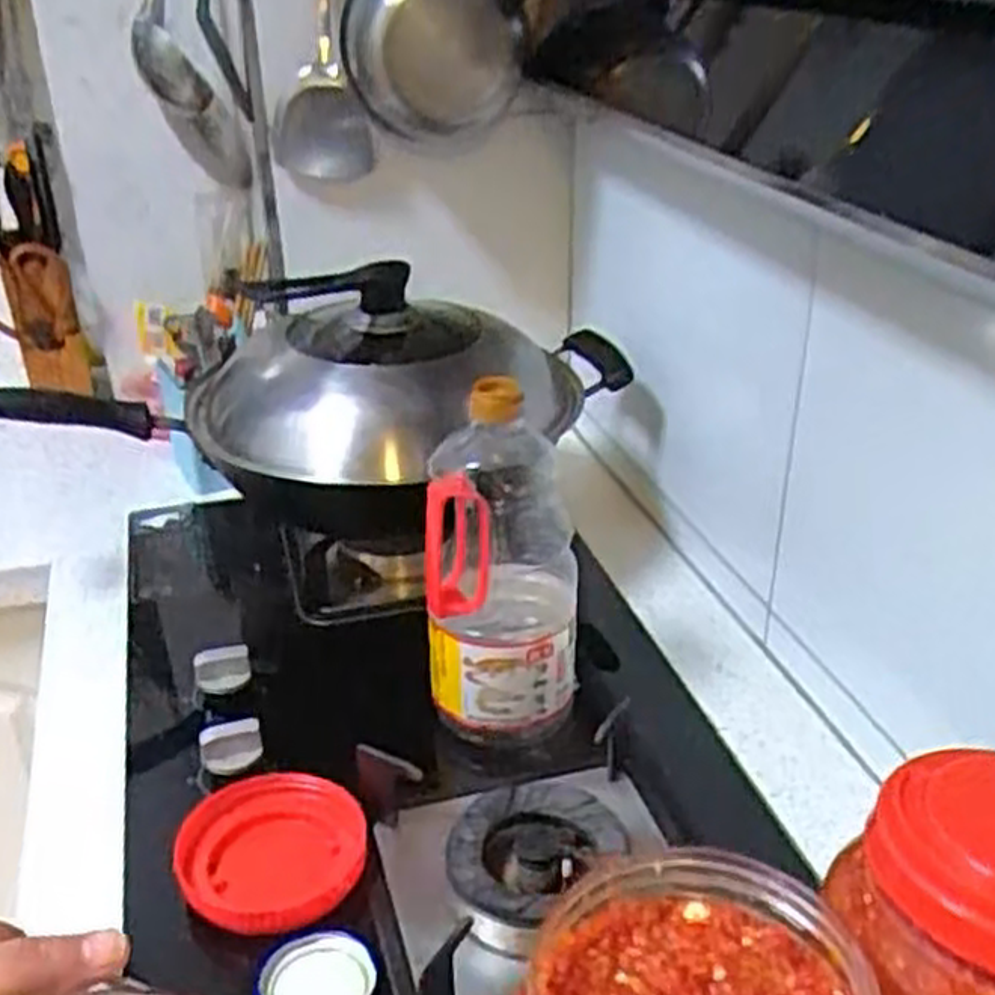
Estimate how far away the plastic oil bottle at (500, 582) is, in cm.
74.9
